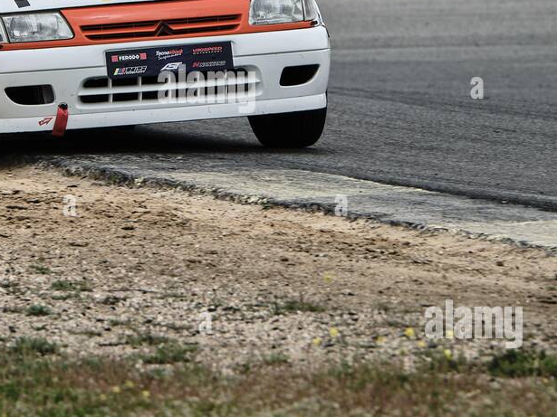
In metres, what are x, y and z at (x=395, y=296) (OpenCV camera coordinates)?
(0.38, 0.28, 6.08)

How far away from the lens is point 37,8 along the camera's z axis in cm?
834

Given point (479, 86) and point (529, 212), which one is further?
point (479, 86)

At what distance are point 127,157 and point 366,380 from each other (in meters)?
3.92

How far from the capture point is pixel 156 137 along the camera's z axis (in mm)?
9913

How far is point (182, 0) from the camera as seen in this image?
336 inches

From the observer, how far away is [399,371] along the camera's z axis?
5.17 m

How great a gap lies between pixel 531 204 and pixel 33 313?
2638 mm

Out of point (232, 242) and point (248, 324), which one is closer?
point (248, 324)

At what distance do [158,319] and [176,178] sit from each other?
2.39 metres

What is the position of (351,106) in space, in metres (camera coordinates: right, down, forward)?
(0.44, -0.61, 11.08)

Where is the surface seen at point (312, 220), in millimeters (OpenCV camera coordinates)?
(136, 46, 7382)

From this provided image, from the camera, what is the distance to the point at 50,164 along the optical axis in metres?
8.64

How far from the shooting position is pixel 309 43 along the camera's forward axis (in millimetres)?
8800

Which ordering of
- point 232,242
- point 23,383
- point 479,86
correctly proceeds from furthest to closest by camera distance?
point 479,86 → point 232,242 → point 23,383

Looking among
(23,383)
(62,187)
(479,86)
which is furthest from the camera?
(479,86)

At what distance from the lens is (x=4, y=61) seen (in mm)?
8290

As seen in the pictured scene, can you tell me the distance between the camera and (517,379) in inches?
201

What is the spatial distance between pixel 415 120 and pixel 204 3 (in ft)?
7.48

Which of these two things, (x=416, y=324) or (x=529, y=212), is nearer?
(x=416, y=324)

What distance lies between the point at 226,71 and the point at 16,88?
975mm

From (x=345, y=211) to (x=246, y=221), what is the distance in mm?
424

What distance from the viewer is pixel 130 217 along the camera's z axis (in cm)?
737
